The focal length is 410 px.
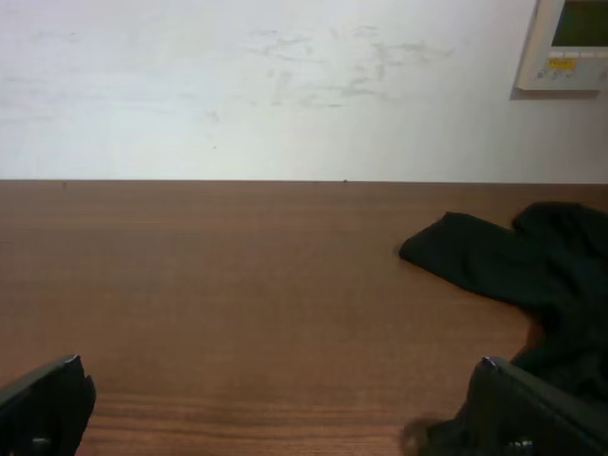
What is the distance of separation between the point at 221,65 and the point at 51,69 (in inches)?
8.94

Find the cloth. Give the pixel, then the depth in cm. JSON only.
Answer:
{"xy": [589, 294], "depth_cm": 38.7}

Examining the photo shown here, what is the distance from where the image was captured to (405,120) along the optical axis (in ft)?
1.966

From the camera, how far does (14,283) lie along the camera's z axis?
0.385 m

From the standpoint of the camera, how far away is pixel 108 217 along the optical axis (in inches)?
20.04

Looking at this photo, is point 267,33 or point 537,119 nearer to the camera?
point 267,33

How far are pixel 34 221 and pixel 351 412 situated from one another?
44.5cm

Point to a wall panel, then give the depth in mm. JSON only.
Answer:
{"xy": [593, 41], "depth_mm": 568}

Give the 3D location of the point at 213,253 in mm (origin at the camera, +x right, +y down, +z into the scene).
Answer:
(-100, 29, 447)

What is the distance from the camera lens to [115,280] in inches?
15.65

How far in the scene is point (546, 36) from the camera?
560 mm

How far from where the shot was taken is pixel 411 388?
0.304m

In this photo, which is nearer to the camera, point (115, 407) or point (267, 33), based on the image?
point (115, 407)

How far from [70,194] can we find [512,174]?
2.169 ft

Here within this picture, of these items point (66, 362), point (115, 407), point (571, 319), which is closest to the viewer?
point (66, 362)

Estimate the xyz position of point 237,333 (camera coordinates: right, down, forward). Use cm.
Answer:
(-5.6, 8.9, 34.3)

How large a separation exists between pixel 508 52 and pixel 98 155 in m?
0.593

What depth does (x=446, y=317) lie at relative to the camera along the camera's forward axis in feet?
1.231

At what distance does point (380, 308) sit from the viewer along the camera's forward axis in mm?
381
